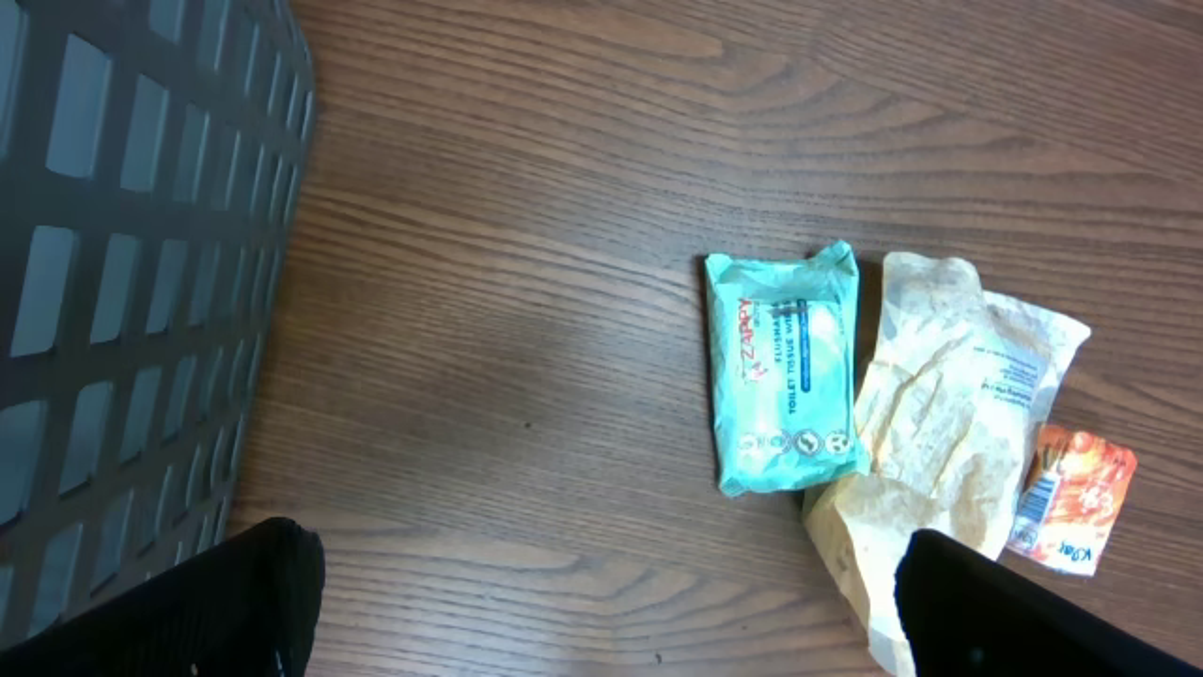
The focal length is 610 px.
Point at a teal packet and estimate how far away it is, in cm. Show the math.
Location: (782, 301)
Opposite edges: (781, 262), (794, 487)
Size in the image = sqrt((794 - 781)^2 + (487 - 262)^2) = 225 px
Actual size: about 11.8 cm
Distance from the camera = focal length * actual size / size in the image = 610 * 11.8 / 225 = 32.0 cm
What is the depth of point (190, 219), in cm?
18.6
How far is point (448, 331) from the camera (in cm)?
31.4
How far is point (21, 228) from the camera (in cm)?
11.7
